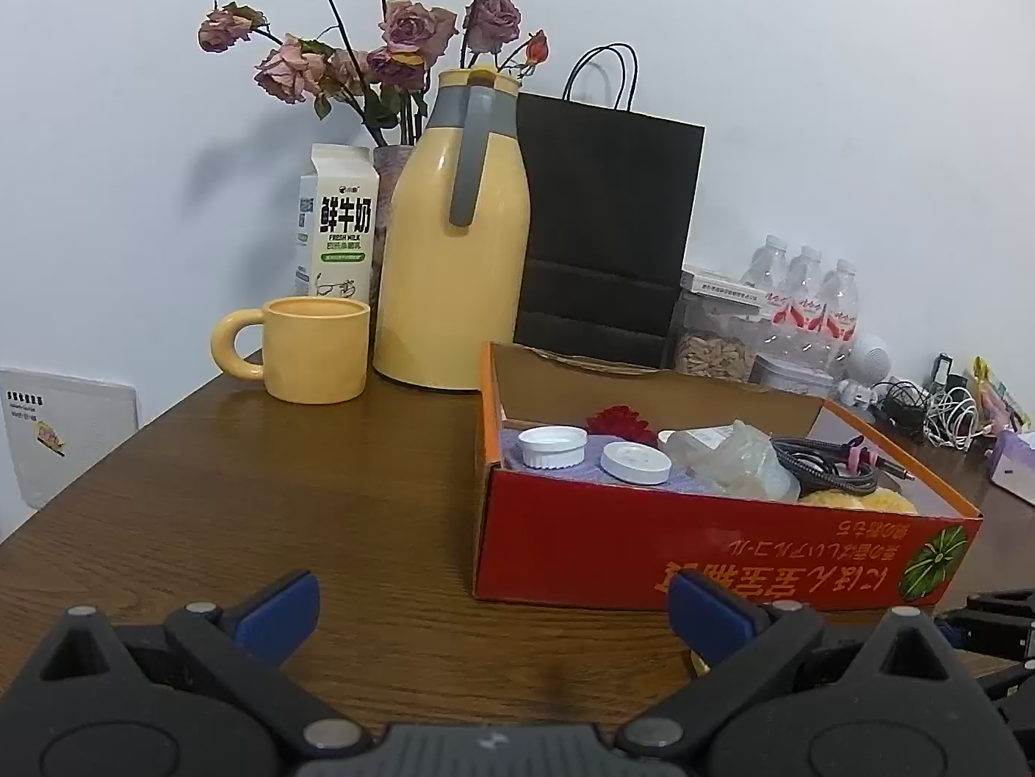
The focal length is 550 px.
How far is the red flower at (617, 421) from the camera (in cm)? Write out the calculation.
Real size ≈ 4.6 cm
Edges: (592, 416), (649, 428)
Apparent size = sqrt((649 - 592)^2 + (428 - 416)^2) = 58 px
Distance = focal length * real size / apparent size = 550 * 4.6 / 58 = 43.6 cm
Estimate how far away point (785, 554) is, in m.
0.24
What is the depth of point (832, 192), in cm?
64.4
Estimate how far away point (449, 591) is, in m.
0.26
